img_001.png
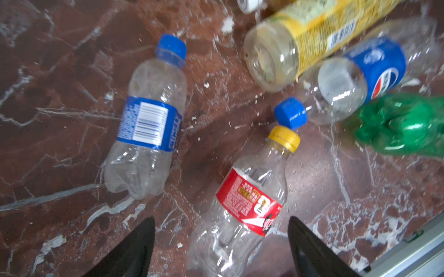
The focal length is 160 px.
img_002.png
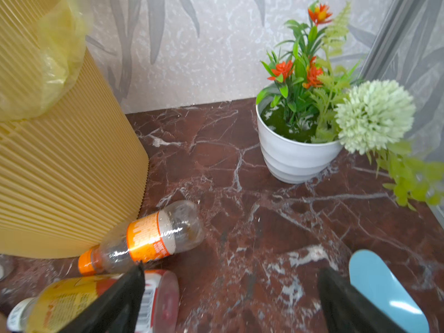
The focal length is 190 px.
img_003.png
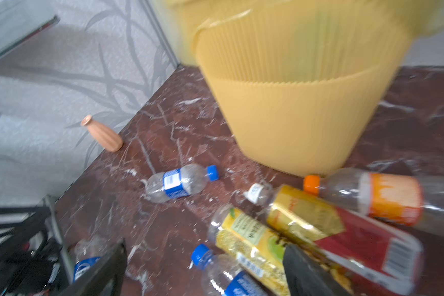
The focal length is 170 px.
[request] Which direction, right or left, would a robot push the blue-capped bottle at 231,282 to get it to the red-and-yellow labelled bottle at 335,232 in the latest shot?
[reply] right
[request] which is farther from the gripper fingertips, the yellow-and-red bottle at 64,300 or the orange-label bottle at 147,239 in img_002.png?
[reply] the yellow-and-red bottle
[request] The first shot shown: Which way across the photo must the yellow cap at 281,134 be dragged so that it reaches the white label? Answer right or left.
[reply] left
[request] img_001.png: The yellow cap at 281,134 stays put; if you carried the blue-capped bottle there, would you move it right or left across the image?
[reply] right
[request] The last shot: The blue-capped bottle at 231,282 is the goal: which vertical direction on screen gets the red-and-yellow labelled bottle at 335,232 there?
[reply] down
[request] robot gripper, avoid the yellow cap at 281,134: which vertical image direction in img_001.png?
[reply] down
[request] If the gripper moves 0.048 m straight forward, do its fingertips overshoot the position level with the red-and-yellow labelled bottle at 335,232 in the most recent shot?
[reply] no
